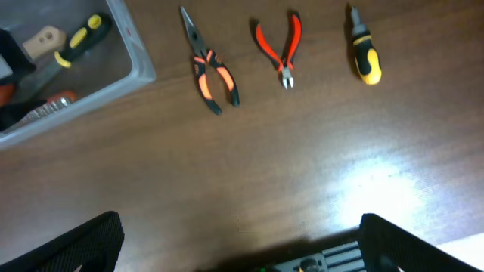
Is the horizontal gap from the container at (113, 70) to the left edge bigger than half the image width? no
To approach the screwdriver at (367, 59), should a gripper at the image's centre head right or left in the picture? right
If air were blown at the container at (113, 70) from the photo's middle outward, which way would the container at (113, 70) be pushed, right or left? left
